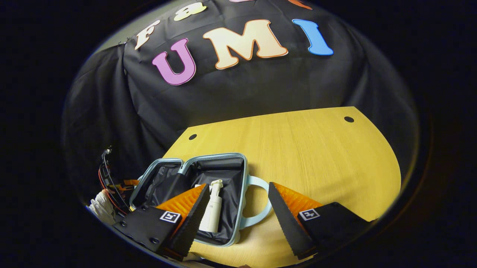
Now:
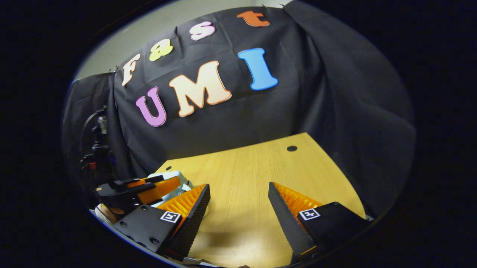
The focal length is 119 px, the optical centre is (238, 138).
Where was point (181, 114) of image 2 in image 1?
[219, 66]
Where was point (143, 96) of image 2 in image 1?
[164, 52]
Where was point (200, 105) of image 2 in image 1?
[248, 57]
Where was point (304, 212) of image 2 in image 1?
on the gripper
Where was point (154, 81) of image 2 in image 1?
[180, 35]
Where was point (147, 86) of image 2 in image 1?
[169, 41]
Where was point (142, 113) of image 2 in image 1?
[161, 71]
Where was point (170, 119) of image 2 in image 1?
[200, 74]
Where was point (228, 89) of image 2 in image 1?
[284, 46]
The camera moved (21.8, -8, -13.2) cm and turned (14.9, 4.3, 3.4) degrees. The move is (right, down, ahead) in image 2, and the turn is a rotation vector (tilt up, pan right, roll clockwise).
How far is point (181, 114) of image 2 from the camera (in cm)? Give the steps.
In image 1: (219, 66)
Lens distortion: too large to triangulate
Depth: about 72.2 cm
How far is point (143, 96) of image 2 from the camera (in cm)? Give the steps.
In image 1: (164, 52)
Lens distortion: too large to triangulate
Depth: about 66.0 cm
